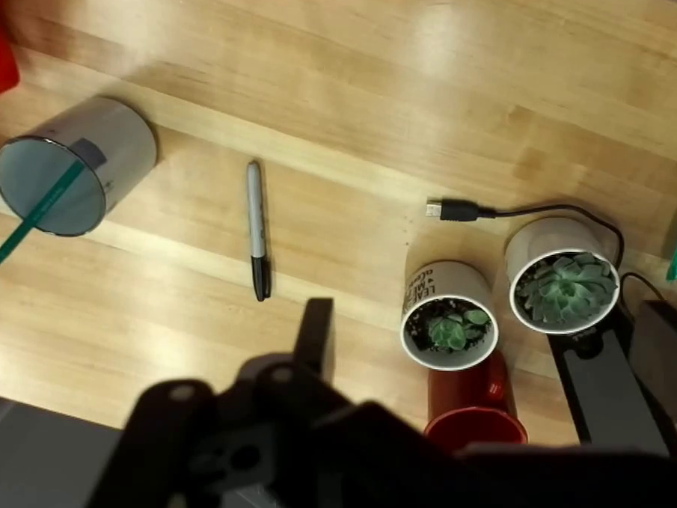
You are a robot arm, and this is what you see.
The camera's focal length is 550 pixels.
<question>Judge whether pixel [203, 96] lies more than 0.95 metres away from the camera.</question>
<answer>no</answer>
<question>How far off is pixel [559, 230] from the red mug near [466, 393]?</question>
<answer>approx. 0.159 metres</answer>
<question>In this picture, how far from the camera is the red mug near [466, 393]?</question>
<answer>approx. 0.460 metres</answer>
